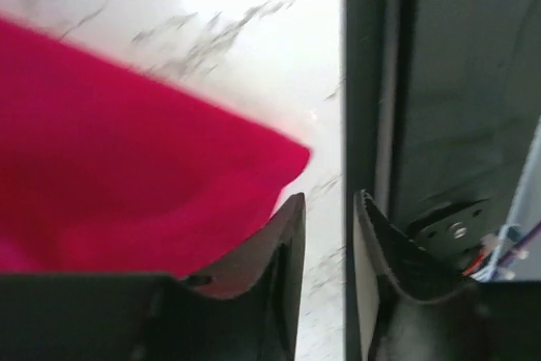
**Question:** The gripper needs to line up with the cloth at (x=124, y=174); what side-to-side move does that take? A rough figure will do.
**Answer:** 7 cm to the left, more or less.

